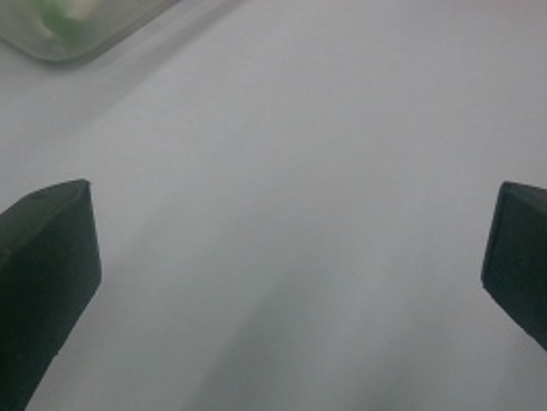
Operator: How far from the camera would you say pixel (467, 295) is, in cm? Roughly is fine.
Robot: 14 cm
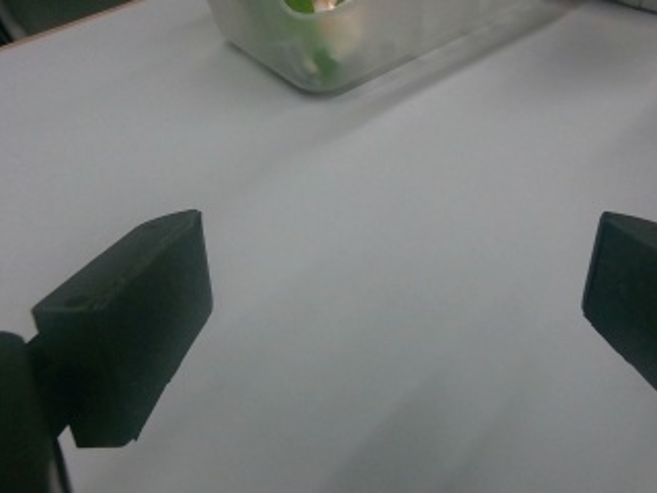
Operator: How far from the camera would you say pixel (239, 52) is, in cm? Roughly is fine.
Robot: 32 cm
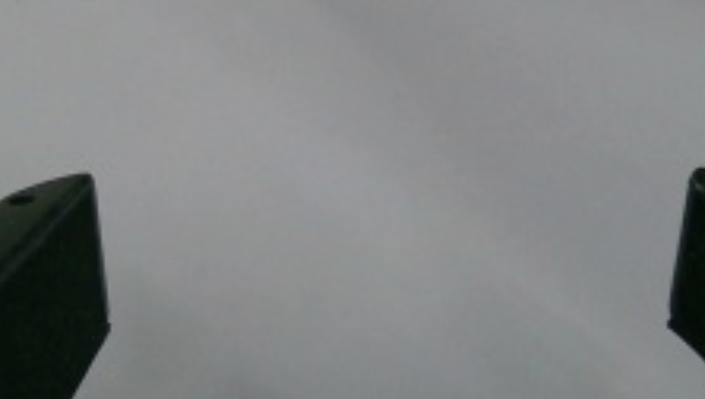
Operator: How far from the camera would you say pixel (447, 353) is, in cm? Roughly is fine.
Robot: 16 cm
